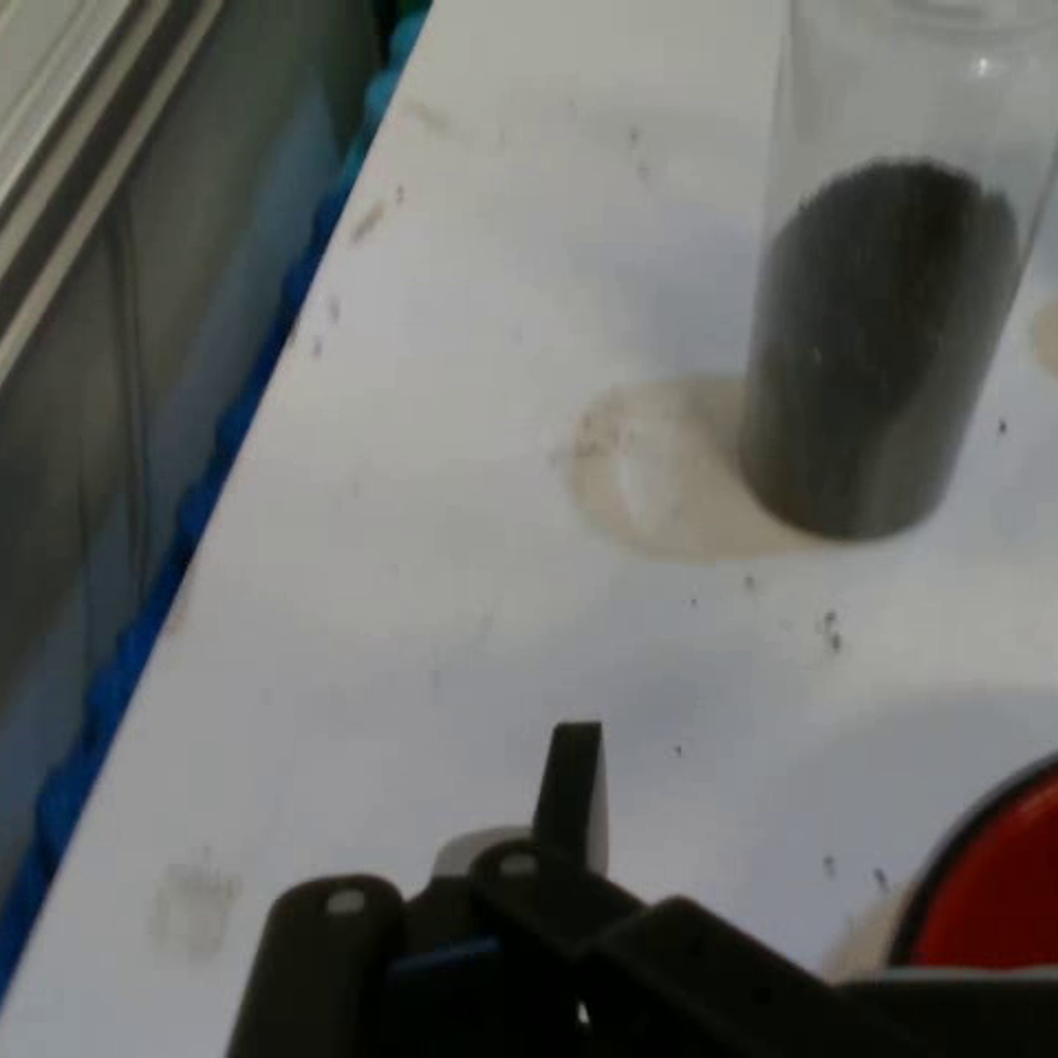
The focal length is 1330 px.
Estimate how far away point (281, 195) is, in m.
0.903
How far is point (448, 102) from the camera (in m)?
0.490
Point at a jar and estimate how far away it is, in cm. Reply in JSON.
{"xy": [922, 120], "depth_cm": 27.1}
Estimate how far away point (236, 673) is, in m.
0.366
